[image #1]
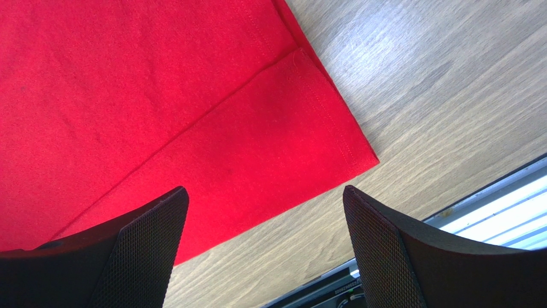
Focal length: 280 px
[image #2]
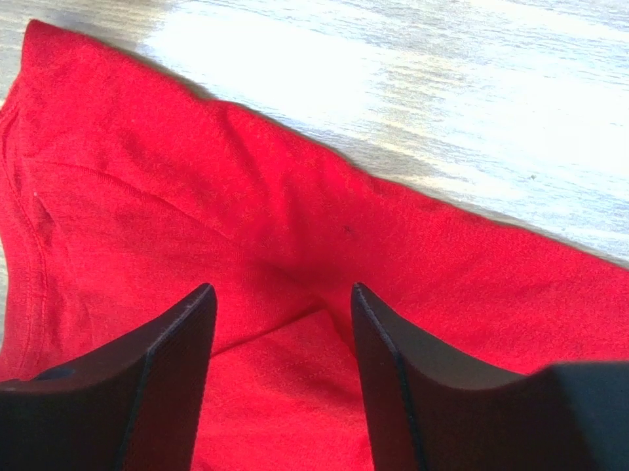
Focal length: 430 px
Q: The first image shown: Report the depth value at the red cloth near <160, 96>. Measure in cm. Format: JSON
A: {"answer_cm": 21.8}
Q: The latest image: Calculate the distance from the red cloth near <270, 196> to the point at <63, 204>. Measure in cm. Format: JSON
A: {"answer_cm": 9.5}
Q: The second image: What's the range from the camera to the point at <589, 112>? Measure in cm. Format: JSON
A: {"answer_cm": 15.2}
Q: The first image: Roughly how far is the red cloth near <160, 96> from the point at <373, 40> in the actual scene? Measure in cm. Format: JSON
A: {"answer_cm": 16.3}
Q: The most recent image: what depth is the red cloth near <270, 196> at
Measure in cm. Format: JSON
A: {"answer_cm": 17.6}
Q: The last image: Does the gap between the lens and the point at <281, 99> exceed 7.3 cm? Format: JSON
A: {"answer": true}
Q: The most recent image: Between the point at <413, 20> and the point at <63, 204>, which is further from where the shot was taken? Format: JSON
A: {"answer": "point at <63, 204>"}
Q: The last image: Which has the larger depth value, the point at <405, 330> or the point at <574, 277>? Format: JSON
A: {"answer": "point at <574, 277>"}
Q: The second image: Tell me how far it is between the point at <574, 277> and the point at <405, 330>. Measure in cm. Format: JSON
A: {"answer_cm": 10.4}
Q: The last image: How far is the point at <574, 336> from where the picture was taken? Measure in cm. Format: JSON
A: {"answer_cm": 17.8}
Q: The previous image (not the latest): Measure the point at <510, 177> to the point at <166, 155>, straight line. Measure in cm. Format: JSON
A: {"answer_cm": 30.7}
